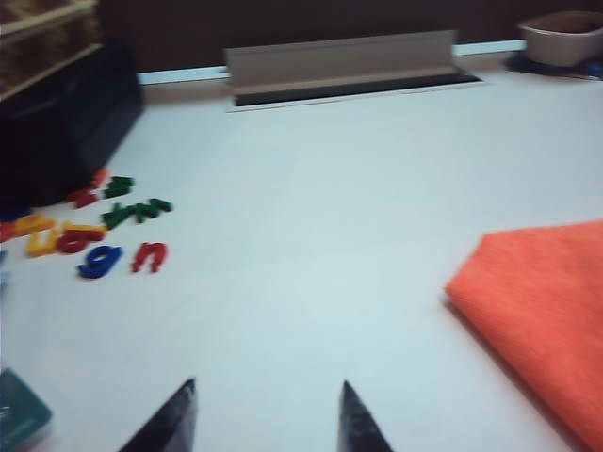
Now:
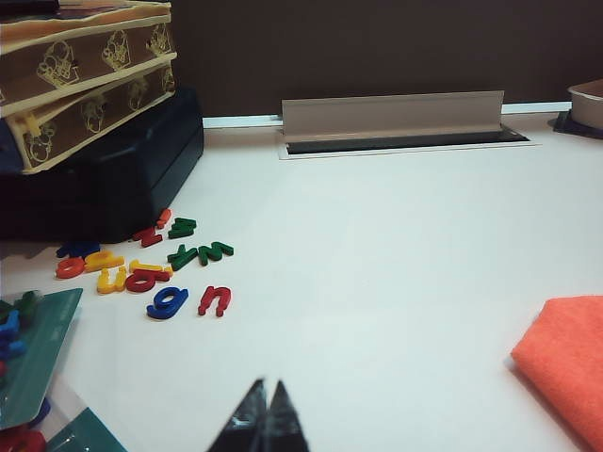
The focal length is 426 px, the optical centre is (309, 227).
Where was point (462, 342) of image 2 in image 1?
[398, 281]
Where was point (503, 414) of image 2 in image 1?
[434, 346]
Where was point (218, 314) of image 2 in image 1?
[152, 270]
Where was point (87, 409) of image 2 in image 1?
[8, 369]
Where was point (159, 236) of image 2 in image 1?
[94, 196]
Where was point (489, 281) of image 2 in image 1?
[430, 220]
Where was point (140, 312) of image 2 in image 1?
[72, 272]
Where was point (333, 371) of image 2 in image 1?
[268, 318]
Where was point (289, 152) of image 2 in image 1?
[237, 104]
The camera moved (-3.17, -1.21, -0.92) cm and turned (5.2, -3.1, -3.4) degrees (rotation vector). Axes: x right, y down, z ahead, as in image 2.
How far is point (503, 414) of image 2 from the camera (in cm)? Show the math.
Match in image 1: (434, 346)
Lens distortion: small
Without the rotation = (434, 346) rotated by (-5.2, 3.1, 3.4) degrees = (455, 400)
Disparity in x = 455 - 503 = -48 px
Pixels from centre = 455 - 309 = 146 px
Depth = (focal length × move right - pixels from centre × move ahead) / disparity = (426 × (-3.17) - 146 × (-0.92)) / (-48) = (-1350.42 - (-134.32)) / (-48) = -1216.1 / (-48) = 25.3 cm
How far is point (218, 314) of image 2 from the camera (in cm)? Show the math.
Match in image 1: (152, 270)
Lens distortion: small
Without the rotation = (152, 270) rotated by (-5.2, 3.1, 3.4) degrees = (173, 300)
Disparity in x = 173 - 218 = -45 px
Pixels from centre = 173 - 309 = -136 px
Depth = (focal length × move right - pixels from centre × move ahead) / disparity = (426 × (-3.17) - (-136) × (-0.92)) / (-45) = (-1350.42 - 125.12) / (-45) = -1475.54 / (-45) = 32.8 cm
